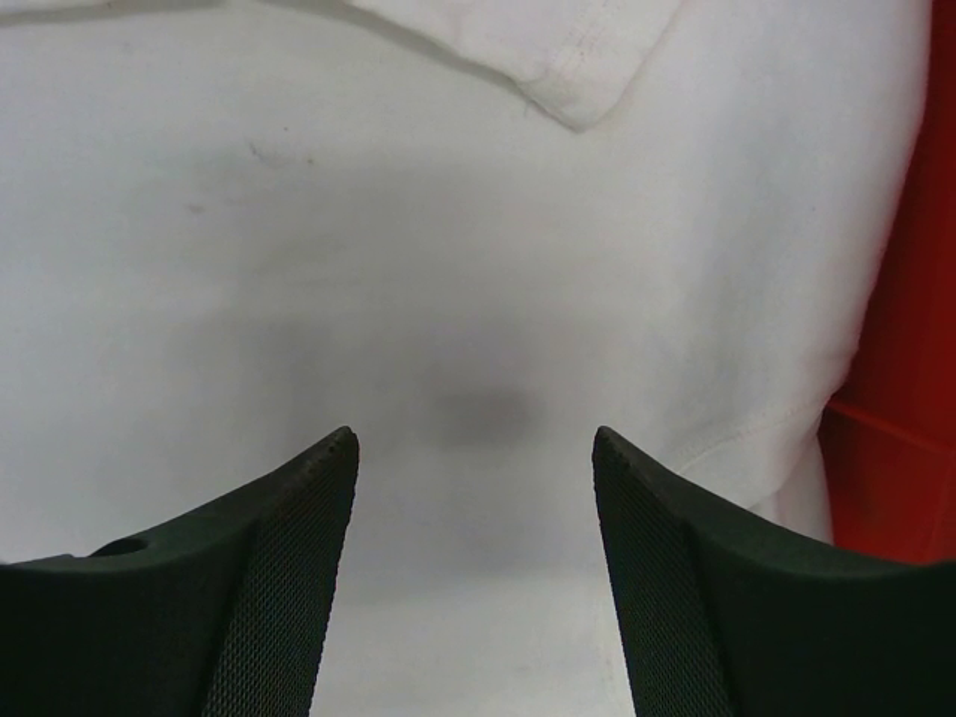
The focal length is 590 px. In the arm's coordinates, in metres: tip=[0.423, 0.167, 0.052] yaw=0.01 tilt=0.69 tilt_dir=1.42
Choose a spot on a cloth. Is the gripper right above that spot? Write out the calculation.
Cloth: pixel (290, 223)
Where the gripper would land: (459, 402)
Offset right in the image: about -0.048 m
Offset up in the image: about 0.054 m
Image right, in the arm's axes = (cos(yaw), sin(yaw)) = (cos(0.01), sin(0.01)) = (1.000, 0.010)
Image up, in the arm's axes = (-sin(yaw), cos(yaw)) = (-0.010, 1.000)
Move = offset right * image right + offset up * image up = -0.048 * (1.000, 0.010) + 0.054 * (-0.010, 1.000) = (-0.049, 0.054) m
New position = tip + move = (0.423, 0.167) + (-0.049, 0.054) = (0.374, 0.221) m
Length of the move = sqrt((-0.049)^2 + 0.054^2) = 0.073 m
Lined up (within 0.02 m)? 0.073 >= 0.02, so no
